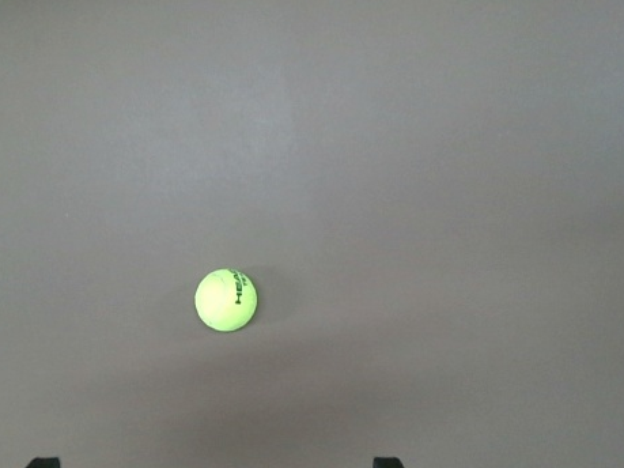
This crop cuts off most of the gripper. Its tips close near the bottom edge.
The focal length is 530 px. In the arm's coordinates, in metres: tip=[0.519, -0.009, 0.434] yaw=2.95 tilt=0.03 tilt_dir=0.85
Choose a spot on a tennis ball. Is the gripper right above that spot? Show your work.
Tennis ball: at (224, 294)
Going straight down, the gripper lands at: (248, 284)
Gap right in the image: about -0.024 m
Gap up in the image: about -0.009 m
Image right, in the arm's axes = (cos(yaw), sin(yaw)) = (cos(2.95), sin(2.95)) = (-0.982, 0.190)
Image up, in the arm's axes = (-sin(yaw), cos(yaw)) = (-0.190, -0.982)
Move = gap right * image right + gap up * image up = -0.024 * (-0.982, 0.190) + (-0.009) * (-0.190, -0.982) = (0.025, 0.004) m
New position = tip + move = (0.519, -0.009) + (0.025, 0.004) = (0.544, -0.005) m
Distance to move = sqrt(0.025^2 + 0.004^2) = 0.025 m
Lined up (within 0.02 m)? 0.025 >= 0.02, so no
